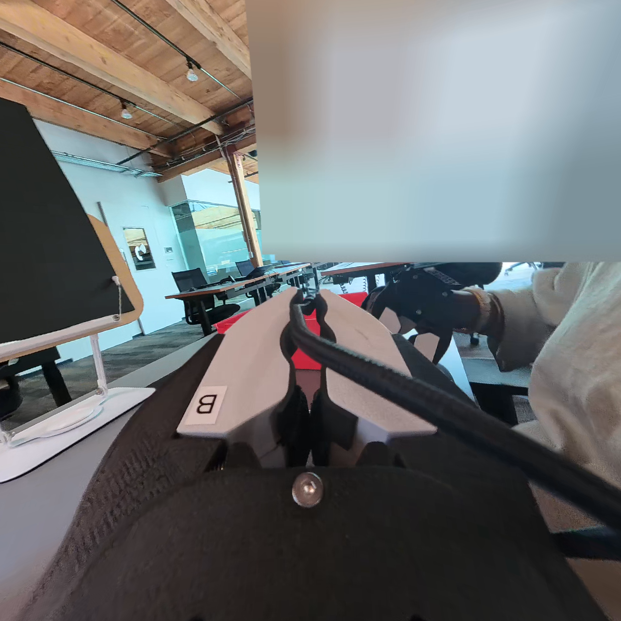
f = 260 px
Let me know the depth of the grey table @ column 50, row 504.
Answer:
Approx. 28.2 centimetres.
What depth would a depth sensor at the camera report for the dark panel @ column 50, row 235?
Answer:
Approx. 45.5 centimetres.
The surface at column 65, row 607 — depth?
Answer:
Approx. 3.7 centimetres.
